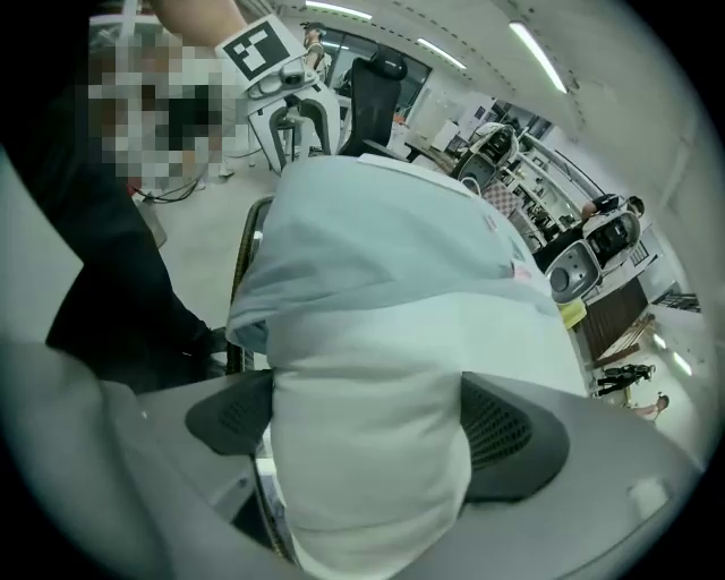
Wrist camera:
The z-distance from the camera to the surface at column 247, row 236 is 21.8 centimeters.
The camera is separated from the surface at column 491, row 187 by 155.6 centimeters.
The surface at column 484, row 190 lies at a distance from the surface at column 509, row 214 of about 64.4 centimeters.
The estimated distance from the surface at column 491, row 187 to the surface at column 247, row 236 is 245.0 centimeters.
